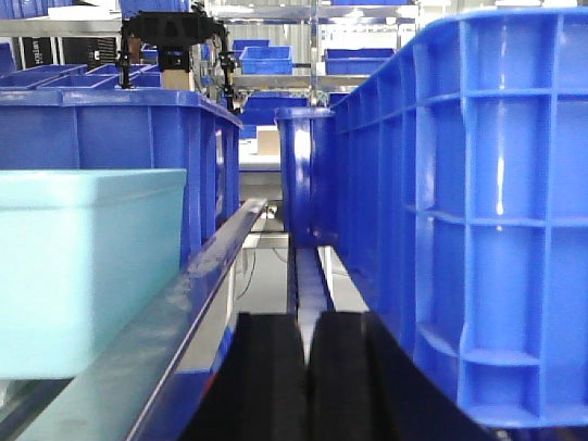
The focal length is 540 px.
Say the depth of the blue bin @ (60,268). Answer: 26.9cm
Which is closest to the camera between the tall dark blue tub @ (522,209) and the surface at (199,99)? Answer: the tall dark blue tub @ (522,209)
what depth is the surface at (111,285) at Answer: 31.0cm
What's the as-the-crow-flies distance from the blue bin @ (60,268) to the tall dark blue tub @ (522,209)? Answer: 21.5cm
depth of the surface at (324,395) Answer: 8.7cm
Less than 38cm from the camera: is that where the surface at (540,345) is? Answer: yes
